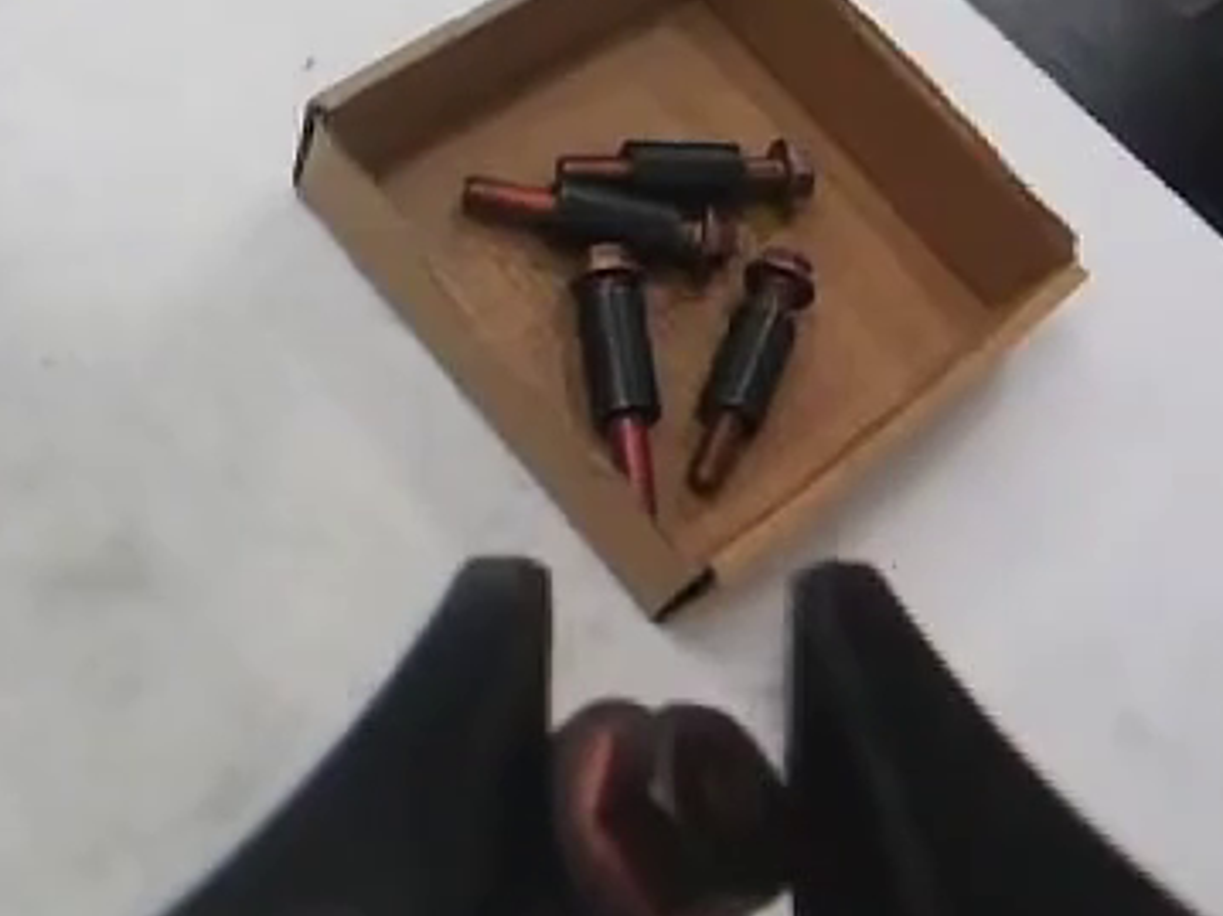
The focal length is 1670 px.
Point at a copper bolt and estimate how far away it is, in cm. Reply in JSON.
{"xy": [659, 842], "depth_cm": 10.3}
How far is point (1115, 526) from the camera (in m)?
0.47
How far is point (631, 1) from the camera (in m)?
0.50
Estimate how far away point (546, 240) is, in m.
0.46
